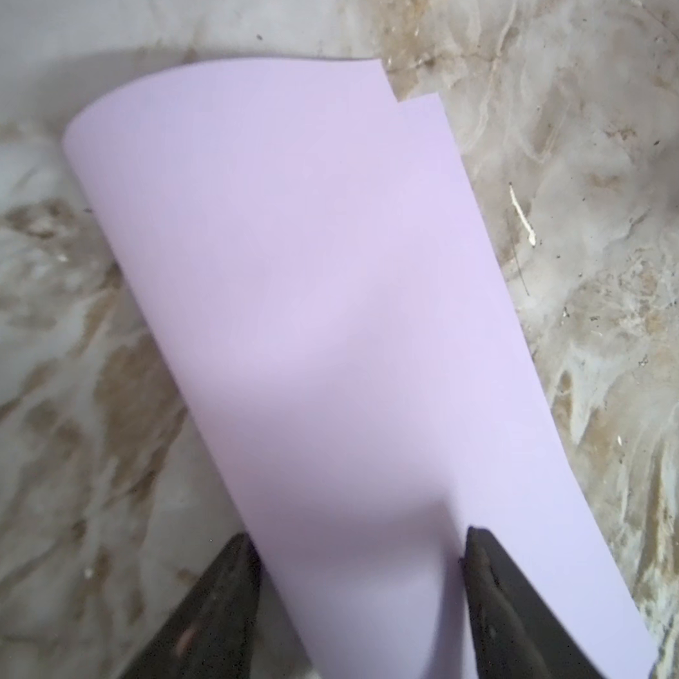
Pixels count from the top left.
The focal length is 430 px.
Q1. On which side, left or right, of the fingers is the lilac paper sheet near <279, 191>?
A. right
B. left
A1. B

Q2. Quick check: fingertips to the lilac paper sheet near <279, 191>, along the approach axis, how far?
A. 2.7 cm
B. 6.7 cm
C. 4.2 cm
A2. C

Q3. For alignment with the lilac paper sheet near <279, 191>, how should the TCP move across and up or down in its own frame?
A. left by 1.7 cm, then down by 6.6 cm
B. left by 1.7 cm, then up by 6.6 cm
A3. B

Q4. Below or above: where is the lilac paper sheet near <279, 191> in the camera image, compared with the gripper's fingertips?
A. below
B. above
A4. B

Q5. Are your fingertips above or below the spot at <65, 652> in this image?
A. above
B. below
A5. A

